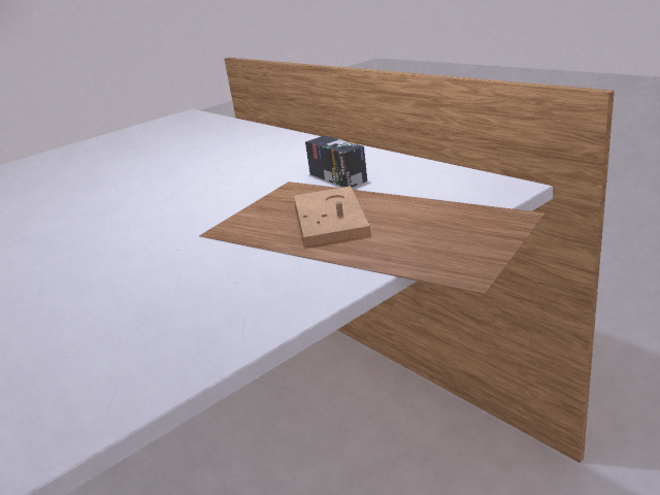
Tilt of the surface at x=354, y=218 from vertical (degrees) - 90 deg
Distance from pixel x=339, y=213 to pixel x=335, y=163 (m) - 0.21 meters
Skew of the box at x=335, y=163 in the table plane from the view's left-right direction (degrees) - 54 deg
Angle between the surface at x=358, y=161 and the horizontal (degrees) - 90 deg
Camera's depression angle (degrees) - 26 deg
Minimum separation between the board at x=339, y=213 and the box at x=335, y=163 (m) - 0.04 meters
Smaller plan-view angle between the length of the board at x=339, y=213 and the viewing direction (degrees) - 4 deg
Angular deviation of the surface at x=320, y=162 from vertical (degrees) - 0 deg
